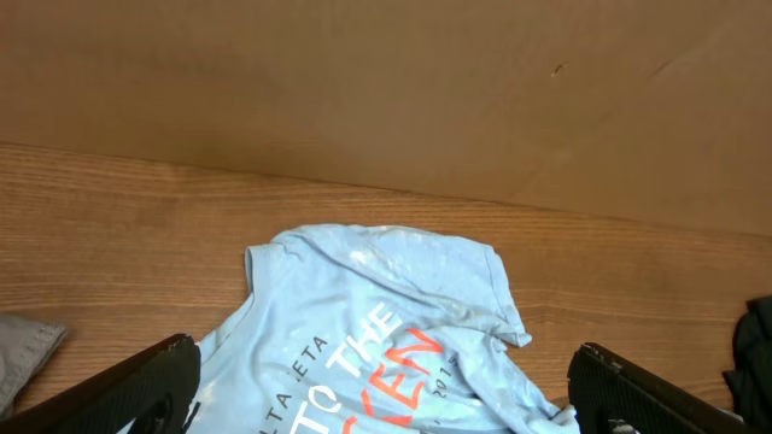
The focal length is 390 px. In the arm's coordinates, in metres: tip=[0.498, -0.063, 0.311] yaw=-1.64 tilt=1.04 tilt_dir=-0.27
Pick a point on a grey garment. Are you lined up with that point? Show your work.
Grey garment: pixel (30, 338)
Where the gripper would land, going straight down: (271, 429)
Offset right in the image ≈ -0.182 m
Offset up in the image ≈ 0.051 m
Image right, in the arm's axes = (cos(yaw), sin(yaw)) = (cos(-1.64), sin(-1.64)) = (-0.069, -0.998)
Image up, in the arm's axes = (-sin(yaw), cos(yaw)) = (0.998, -0.069)
Move = offset right × image right + offset up × image up = -0.182 × (-0.069, -0.998) + 0.051 × (0.998, -0.069) = (0.063, 0.178) m
Target = tip + move = (0.498, -0.063) + (0.063, 0.178) = (0.561, 0.115) m
Distance to move = √(0.063² + 0.178²) = 0.189 m
Lined up (within 0.02 m)? 0.189 ≥ 0.02, so no
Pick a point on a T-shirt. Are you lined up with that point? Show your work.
T-shirt: pixel (357, 349)
Where the gripper would land, going straight down: (271, 429)
Offset right in the image ≈ 0.076 m
Offset up in the image ≈ 0.076 m
Image right, in the arm's axes = (cos(yaw), sin(yaw)) = (cos(-1.64), sin(-1.64)) = (-0.069, -0.998)
Image up, in the arm's axes = (-sin(yaw), cos(yaw)) = (0.998, -0.069)
Move = offset right × image right + offset up × image up = 0.076 × (-0.069, -0.998) + 0.076 × (0.998, -0.069) = (0.071, -0.081) m
Target = tip + move = (0.498, -0.063) + (0.071, -0.081) = (0.569, -0.144) m
Distance to move = √(0.071² + (-0.081)²) = 0.108 m
Lined up (within 0.02 m)? 0.108 ≥ 0.02, so no
